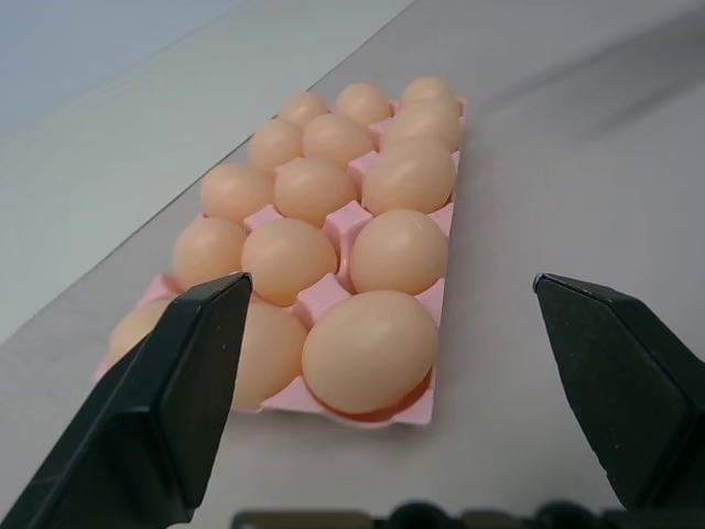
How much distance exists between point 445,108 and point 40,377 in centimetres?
25.5

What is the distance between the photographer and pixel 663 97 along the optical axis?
10.92 inches

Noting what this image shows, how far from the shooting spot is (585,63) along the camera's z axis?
332 millimetres

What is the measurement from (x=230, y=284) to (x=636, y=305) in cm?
7.8

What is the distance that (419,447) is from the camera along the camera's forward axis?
0.497 ft

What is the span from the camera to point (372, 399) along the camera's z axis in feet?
0.460

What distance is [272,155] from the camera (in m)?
0.258

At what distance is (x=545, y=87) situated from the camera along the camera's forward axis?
31.9 centimetres

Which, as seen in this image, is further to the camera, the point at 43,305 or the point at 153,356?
the point at 43,305

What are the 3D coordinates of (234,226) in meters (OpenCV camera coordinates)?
(-0.057, -0.019, 0.207)

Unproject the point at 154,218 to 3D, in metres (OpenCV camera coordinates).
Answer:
(-0.139, -0.034, 0.302)

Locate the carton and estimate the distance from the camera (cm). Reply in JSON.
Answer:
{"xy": [329, 297], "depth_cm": 16.9}

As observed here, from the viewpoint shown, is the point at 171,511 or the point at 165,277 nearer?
the point at 171,511

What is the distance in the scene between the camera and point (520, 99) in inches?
12.36

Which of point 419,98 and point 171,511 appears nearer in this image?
point 171,511

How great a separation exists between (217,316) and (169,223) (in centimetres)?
23.9

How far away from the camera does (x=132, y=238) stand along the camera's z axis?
291 millimetres

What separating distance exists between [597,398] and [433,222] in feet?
0.365
